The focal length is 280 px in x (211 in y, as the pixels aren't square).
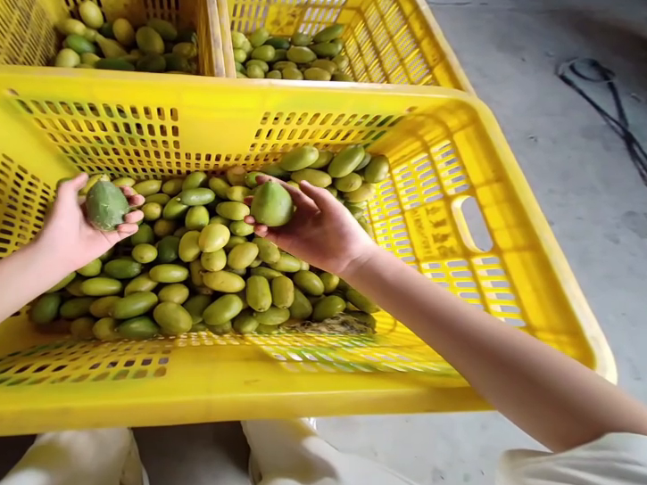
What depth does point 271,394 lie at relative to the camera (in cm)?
21.6

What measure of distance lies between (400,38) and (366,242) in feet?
1.826

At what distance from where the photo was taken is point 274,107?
32.6cm

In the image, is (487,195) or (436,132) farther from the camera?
(436,132)

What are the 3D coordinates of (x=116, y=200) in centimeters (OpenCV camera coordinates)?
(-19.2, -5.2, 21.7)

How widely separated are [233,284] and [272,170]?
25.2 centimetres

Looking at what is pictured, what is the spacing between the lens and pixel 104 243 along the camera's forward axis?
0.756 ft

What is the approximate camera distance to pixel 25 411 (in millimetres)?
139

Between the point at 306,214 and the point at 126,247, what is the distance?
35.7 cm

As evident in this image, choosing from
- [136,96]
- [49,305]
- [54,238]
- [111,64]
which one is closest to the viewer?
[54,238]

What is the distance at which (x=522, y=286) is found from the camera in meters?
0.375

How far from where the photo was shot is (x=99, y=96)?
0.759 feet

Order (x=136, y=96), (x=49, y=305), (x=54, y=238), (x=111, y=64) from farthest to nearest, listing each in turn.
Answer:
(x=111, y=64)
(x=49, y=305)
(x=136, y=96)
(x=54, y=238)

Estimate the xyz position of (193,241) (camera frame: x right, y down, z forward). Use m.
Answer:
(-0.187, 0.001, 0.383)

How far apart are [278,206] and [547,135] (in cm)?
97.5

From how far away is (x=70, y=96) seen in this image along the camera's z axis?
21.7 cm

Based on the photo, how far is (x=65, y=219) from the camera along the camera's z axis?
18.2 centimetres

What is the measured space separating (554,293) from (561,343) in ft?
0.187

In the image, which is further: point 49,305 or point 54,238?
point 49,305

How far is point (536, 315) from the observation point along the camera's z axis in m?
0.369

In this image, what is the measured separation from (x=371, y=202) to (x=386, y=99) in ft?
0.761

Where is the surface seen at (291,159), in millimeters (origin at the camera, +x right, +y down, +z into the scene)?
(-46, -169, 428)
